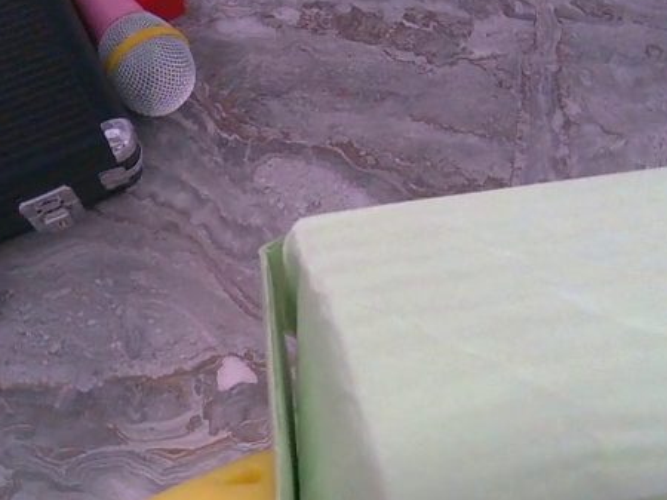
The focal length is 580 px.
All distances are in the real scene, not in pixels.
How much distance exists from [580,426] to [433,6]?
1.295 feet

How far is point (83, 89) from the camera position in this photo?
27.6cm

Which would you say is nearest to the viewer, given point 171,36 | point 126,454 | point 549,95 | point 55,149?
point 55,149

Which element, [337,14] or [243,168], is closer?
[243,168]

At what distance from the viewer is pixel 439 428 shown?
6.7cm

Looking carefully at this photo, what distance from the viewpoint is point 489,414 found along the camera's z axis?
6.9cm

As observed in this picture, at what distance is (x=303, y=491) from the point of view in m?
0.076

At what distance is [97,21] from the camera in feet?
1.043

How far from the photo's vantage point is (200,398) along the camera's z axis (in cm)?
30.9

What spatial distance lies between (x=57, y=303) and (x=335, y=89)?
0.214 metres

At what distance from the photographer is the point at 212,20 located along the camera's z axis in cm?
37.5

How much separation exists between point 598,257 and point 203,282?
25.9 cm

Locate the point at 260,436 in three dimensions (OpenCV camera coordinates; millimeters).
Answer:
(-40, 101, 311)

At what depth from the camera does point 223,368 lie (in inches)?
12.42

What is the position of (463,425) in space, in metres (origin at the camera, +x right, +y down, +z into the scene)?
(0.015, 0.020, 0.068)

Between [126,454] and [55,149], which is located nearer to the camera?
[55,149]

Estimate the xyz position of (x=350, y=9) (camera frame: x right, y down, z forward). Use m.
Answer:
(0.011, -0.162, 0.398)

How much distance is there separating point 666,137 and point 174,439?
382 millimetres

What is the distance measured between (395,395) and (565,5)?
0.443 metres

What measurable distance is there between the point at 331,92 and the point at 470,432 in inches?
13.13

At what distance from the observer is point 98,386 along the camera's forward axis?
0.299 meters

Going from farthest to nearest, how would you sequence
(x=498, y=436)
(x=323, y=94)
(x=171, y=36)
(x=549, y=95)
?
(x=549, y=95) → (x=323, y=94) → (x=171, y=36) → (x=498, y=436)

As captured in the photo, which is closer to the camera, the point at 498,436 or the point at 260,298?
the point at 498,436
